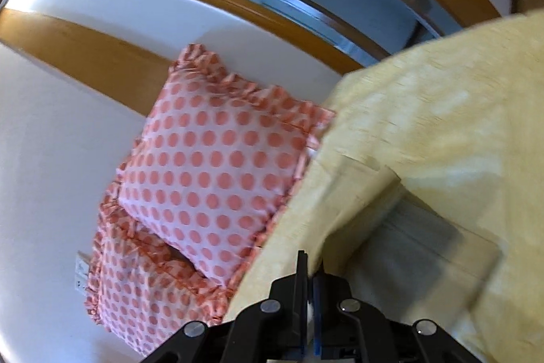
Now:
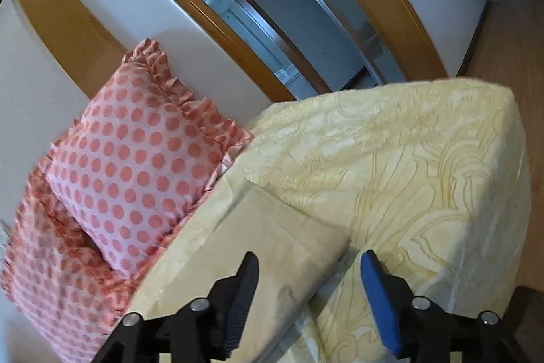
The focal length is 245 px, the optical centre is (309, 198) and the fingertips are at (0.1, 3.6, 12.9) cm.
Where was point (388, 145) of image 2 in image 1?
[514, 92]
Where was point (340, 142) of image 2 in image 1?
[451, 98]
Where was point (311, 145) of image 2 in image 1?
[413, 107]
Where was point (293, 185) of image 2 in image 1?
[410, 156]
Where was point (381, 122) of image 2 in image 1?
[491, 68]
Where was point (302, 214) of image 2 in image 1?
[439, 191]
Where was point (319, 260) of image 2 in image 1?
[476, 250]
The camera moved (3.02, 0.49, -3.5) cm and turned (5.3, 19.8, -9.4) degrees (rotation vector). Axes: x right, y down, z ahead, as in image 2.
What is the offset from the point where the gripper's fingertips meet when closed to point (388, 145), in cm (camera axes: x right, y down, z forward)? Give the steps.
In image 1: (514, 92)
Lens distortion: too large to triangulate
Depth by eye ≈ 17.6 cm
Right of the camera ≈ 5.9 cm
Down from the camera ≈ -4.0 cm
From the fingertips = (right, down, depth) − fingertips = (5.9, -4.0, 17.6) − (0.1, 3.6, 12.9) = (5.8, -7.6, 4.7) cm
If I closed now, would that point be between the fingertips? no
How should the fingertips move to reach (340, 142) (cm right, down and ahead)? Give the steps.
In image 1: (451, 98)
Lens distortion: too large to triangulate
Depth by eye ≈ 22.6 cm
Right of the camera = (x − centre x) × depth / focal length = (340 − 309) × 22.6 / 245 = 2.9 cm
Down from the camera = (y − centre y) × depth / focal length = (142 − 198) × 22.6 / 245 = -5.2 cm
From the fingertips = (right, down, depth) − fingertips = (2.9, -5.2, 22.6) − (0.1, 3.6, 12.9) = (2.8, -8.8, 9.7) cm
If I closed now, would that point be between the fingertips? no
